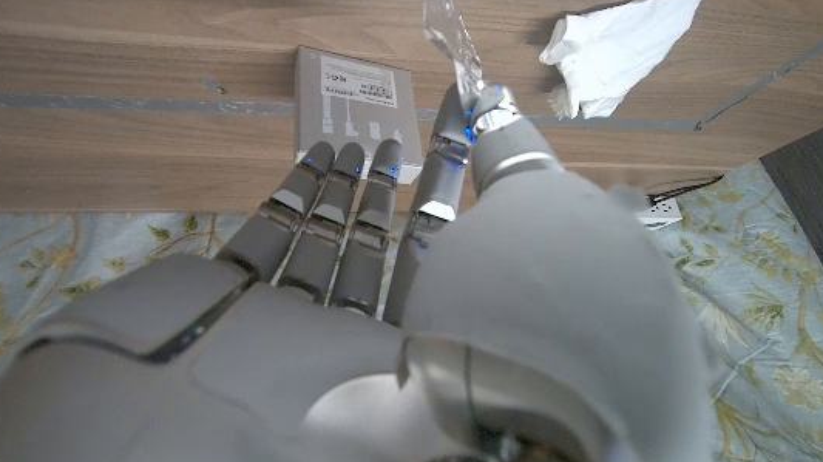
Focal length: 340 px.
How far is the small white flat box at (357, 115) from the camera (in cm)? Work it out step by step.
Physical span ≈ 11.1 cm
Edges: (293, 102), (419, 129)
Span in the image = √((419 − 293)² + (129 − 102)²) = 129 px
Distance = focal length × physical span ÷ span in the image = 340 × 11.1 ÷ 129 = 29.3 cm
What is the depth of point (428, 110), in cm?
39.1
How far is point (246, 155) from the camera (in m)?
0.441
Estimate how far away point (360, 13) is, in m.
0.277
